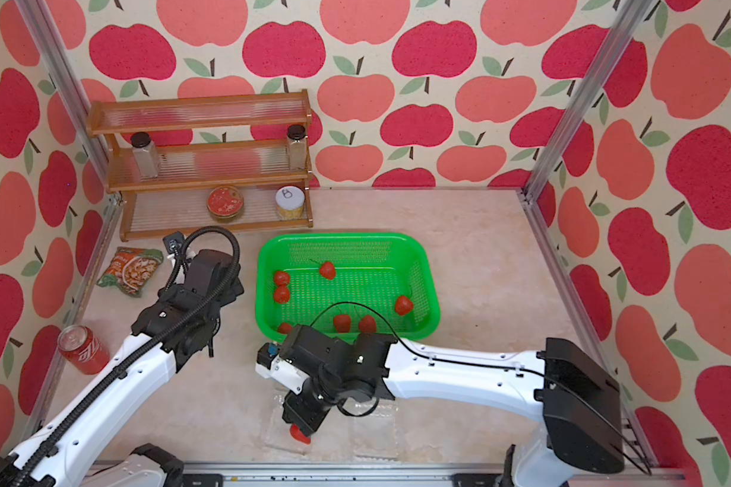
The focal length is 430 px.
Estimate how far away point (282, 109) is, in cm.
107.9
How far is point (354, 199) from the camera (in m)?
1.217
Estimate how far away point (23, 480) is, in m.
0.396
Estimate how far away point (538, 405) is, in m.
0.444
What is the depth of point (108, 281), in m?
1.014
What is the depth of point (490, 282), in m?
1.051
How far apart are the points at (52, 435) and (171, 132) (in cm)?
84.2
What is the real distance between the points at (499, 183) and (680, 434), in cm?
69.9
